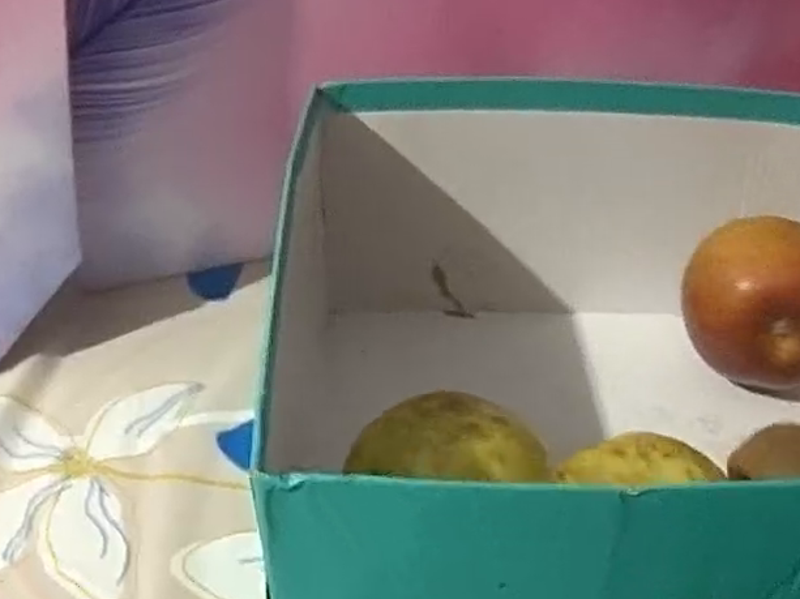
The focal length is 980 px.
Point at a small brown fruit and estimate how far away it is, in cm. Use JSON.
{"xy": [764, 289], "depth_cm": 33.3}
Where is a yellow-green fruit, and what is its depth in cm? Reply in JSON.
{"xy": [437, 436], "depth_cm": 28.0}
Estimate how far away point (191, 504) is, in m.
0.335
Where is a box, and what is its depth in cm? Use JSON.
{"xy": [474, 235], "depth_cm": 38.7}
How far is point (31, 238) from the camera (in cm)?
36.4
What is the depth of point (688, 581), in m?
0.210
